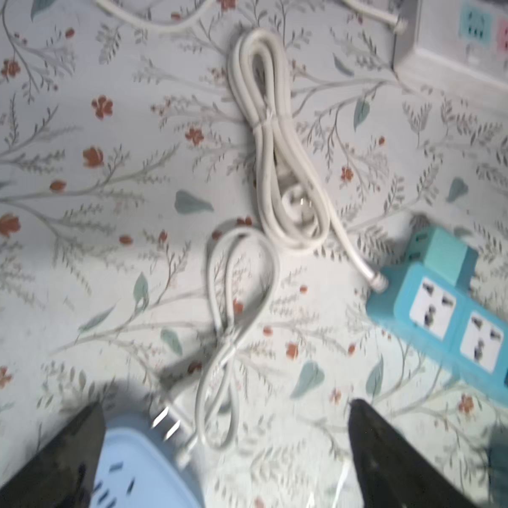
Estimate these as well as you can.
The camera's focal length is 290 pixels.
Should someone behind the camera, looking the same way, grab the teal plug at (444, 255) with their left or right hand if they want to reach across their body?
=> left
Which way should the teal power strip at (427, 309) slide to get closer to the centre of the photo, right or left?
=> left
